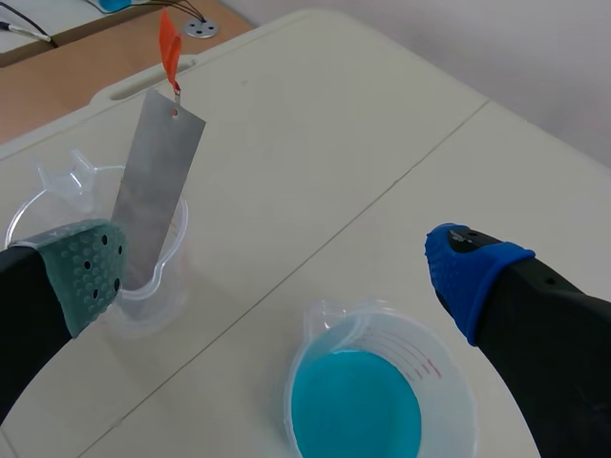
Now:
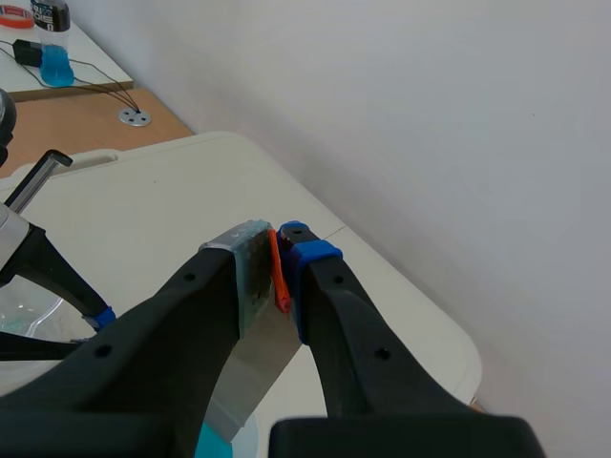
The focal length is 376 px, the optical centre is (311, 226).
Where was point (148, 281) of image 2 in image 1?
[262, 203]
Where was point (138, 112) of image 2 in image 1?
[204, 21]
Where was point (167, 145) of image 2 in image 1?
[246, 37]
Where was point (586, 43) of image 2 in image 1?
out of view
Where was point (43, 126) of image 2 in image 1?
[114, 58]
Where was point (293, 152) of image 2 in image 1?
[394, 23]
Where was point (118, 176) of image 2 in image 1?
[200, 83]
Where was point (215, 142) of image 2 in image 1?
[301, 23]
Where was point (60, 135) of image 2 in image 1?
[133, 64]
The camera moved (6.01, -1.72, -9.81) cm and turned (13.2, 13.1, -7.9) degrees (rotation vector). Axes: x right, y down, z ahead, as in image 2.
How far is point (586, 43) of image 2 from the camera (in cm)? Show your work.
In image 1: out of view, so can't triangulate
Estimated depth ≈ 44.3 cm
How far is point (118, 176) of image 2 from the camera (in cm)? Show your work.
In image 1: (200, 83)
Lens distortion: small
Corrected for the turn = (200, 83) rotated by (-13.2, -13.1, 7.9) degrees = (125, 147)
Disparity in y = 147 - 176 = -29 px
Pixels from centre = 147 - 226 = -79 px
Depth = (focal length · move down - pixels from centre · move ahead) / disparity = (376 · (-1.72) - (-79) · (-9.81)) / (-29) = (-646.72 - 774.99) / (-29) = -1421.71 / (-29) = 49.0 cm
